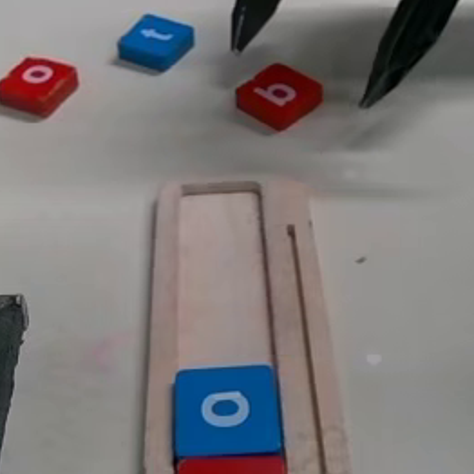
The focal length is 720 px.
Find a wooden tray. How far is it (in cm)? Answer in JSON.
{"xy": [237, 299], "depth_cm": 25.3}
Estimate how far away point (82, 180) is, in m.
0.308
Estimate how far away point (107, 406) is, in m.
0.230
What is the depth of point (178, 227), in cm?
28.1
